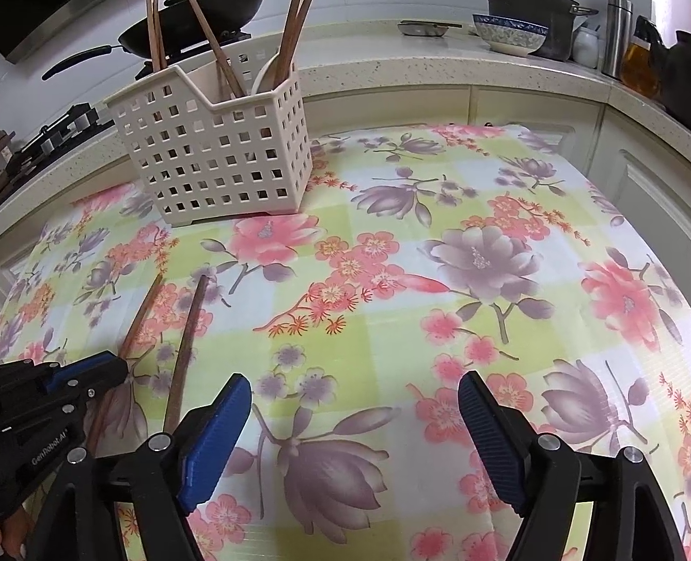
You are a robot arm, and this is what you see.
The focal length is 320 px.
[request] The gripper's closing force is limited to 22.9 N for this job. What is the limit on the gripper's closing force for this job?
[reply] 22.9 N
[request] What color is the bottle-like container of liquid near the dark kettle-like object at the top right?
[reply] It is amber or orange-brown.
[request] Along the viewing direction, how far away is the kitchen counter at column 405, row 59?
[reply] 312 millimetres.
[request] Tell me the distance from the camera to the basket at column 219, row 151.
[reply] 218 millimetres.
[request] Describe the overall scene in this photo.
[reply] A table with a printed covering stands in a kitchen, with a perforated utensil holder and two loose chopstick-like sticks on it. A curved counter runs behind the table, carrying a pan, a bowl and other kitchenware. Black and blue gripper fingers reach in from the bottom of the view.
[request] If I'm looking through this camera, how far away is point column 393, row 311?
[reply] 187 millimetres.
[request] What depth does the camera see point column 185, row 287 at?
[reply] 223 millimetres.
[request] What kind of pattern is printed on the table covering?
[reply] It has a floral pattern of large blossoms and small flower sprays over soft checks.
